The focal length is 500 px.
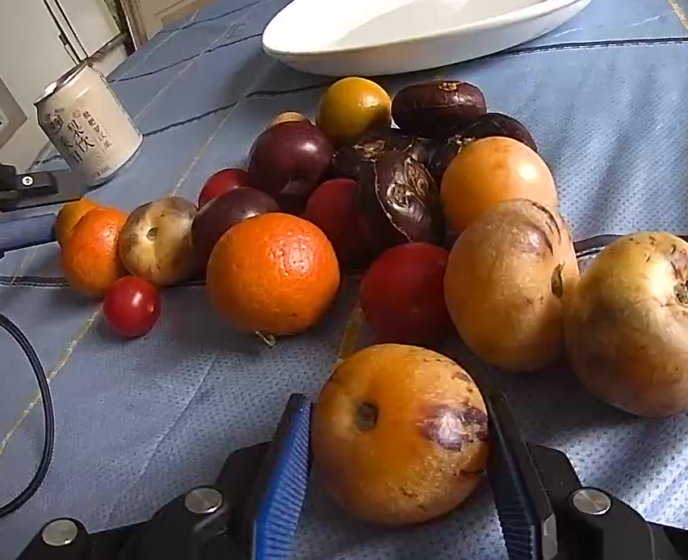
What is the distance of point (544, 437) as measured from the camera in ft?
0.38

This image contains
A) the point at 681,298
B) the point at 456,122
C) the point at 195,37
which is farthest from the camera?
the point at 195,37

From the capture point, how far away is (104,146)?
346mm

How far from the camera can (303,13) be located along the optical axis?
0.37 m

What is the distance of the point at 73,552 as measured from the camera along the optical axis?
6.3 cm

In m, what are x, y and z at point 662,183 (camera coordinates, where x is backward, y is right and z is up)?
(-0.158, 0.120, 0.037)

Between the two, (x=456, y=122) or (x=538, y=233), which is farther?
(x=456, y=122)

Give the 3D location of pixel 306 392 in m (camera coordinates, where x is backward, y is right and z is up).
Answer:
(-0.159, -0.013, -0.036)

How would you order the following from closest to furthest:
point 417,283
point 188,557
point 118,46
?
point 188,557, point 417,283, point 118,46

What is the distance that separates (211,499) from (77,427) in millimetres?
142

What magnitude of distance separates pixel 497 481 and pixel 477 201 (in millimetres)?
86

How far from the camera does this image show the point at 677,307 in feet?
0.30

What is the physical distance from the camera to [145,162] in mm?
354

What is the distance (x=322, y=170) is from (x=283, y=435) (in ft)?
0.45

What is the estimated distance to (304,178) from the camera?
21.2 cm

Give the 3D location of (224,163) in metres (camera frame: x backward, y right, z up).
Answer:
(-0.291, -0.073, 0.070)

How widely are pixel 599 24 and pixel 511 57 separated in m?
0.07

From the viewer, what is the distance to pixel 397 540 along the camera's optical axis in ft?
0.36

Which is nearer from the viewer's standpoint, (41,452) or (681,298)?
(681,298)

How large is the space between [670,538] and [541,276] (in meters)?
0.07

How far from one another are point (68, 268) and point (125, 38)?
1675 mm

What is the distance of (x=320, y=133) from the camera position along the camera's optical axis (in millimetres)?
217

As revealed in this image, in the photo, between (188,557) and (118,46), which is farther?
(118,46)
